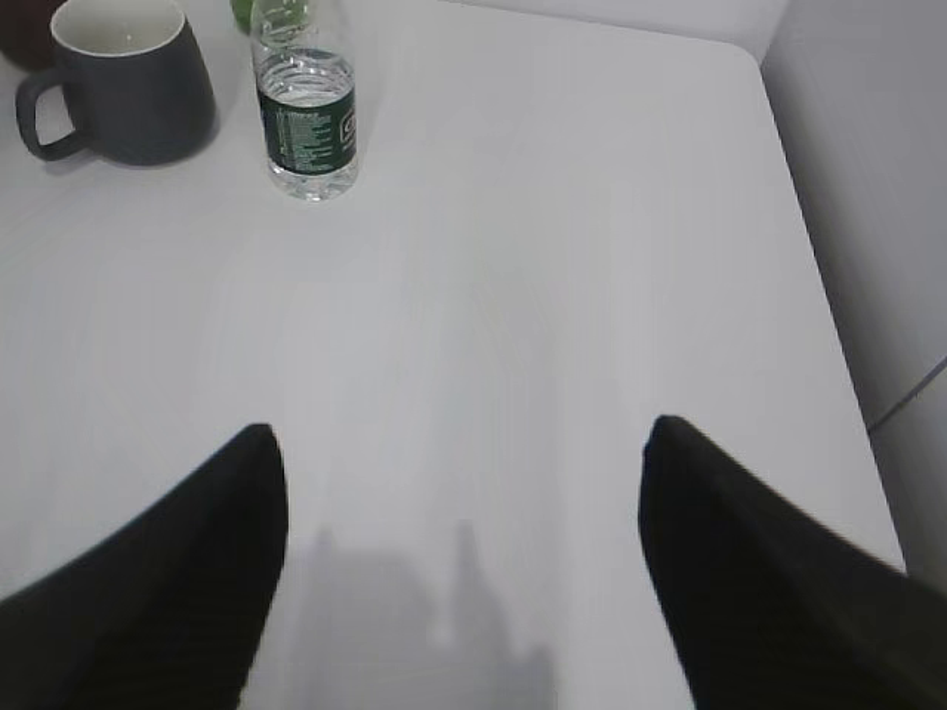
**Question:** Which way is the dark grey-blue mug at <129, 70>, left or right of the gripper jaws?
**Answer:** left

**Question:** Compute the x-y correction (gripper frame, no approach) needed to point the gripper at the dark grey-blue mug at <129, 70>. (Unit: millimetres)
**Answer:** 177 millimetres to the left / 37 millimetres up

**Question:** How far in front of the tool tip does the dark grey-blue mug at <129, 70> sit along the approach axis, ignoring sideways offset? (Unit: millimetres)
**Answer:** about 322 millimetres

